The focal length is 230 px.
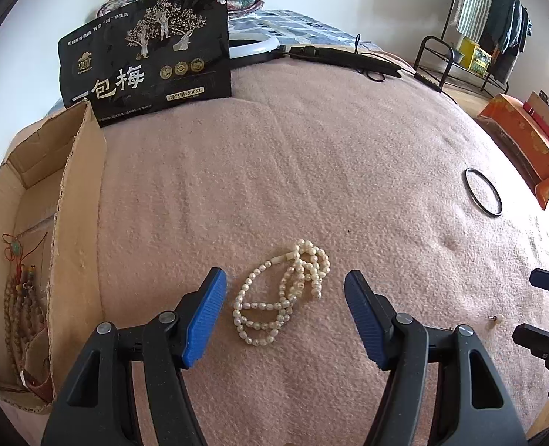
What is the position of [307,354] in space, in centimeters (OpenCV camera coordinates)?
(1.8, 7.3, 11.1)

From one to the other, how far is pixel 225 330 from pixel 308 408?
2.60 inches

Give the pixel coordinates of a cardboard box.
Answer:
(75, 210)

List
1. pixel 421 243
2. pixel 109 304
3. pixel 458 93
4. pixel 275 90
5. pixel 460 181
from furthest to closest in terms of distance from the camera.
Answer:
pixel 458 93 → pixel 275 90 → pixel 460 181 → pixel 421 243 → pixel 109 304

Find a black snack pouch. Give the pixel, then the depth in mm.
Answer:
[146,55], 178 mm

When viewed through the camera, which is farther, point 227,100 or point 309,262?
point 227,100

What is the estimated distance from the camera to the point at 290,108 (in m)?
0.23

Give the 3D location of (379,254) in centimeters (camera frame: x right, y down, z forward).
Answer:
(7.1, 2.2, 14.3)

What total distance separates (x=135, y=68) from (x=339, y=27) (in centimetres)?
166.6

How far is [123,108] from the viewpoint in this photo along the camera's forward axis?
8.28 inches

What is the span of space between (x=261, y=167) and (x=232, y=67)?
0.23 m

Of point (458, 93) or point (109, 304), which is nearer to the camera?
point (109, 304)

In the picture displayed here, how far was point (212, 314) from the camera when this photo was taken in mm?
95

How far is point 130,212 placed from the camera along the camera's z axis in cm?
15.4

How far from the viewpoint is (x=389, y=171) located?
184 mm

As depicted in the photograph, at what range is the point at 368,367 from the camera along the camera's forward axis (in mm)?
105

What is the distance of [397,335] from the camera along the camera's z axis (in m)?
0.07

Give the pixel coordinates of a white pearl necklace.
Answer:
[282,294]

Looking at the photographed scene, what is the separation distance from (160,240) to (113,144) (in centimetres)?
15.4

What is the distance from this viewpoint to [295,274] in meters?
0.14
